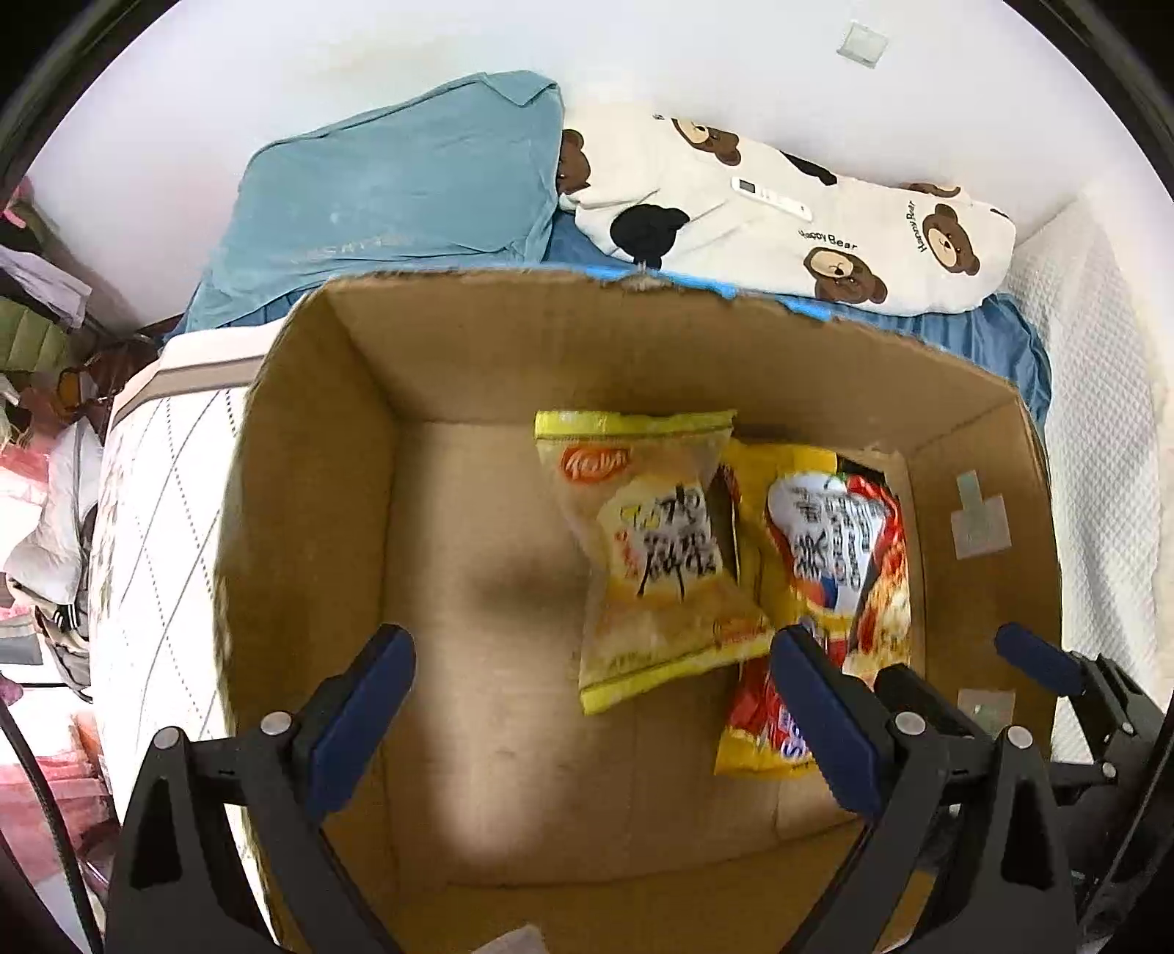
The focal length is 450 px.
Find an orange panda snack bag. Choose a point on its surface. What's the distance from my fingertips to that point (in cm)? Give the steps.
Where the fingertips would meet: at (591, 615), depth ≈ 13.1 cm
Orange panda snack bag: at (666, 610), depth ≈ 17.7 cm
Ahead = object depth − fingertip depth = 17.7 − 13.1 = 4.6 cm
Right of the fingertips ≈ 3.0 cm
Down from the fingertips ≈ 1.1 cm
Total distance = √(ahead² + right² + down²) = √(4.6² + 3.0² + 1.1²) = 5.6 cm
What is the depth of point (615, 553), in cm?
17.3
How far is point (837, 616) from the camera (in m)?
0.180
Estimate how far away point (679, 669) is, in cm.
17.4
